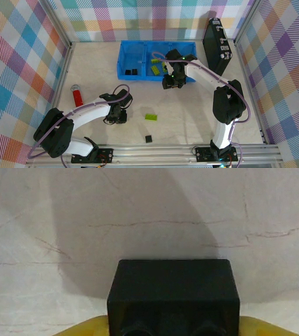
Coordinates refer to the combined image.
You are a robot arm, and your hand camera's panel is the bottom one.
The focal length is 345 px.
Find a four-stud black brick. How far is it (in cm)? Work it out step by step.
Location: (174, 332)
Edge pixels: (109, 332), (238, 332)
Size in pixels = 238 - 109 = 129 px
True size: about 3.1 cm
Depth = focal length * true size / size in pixels = 345 * 3.1 / 129 = 8.3 cm
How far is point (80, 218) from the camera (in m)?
0.095
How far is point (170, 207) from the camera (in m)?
0.093
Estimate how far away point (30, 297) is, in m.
0.105
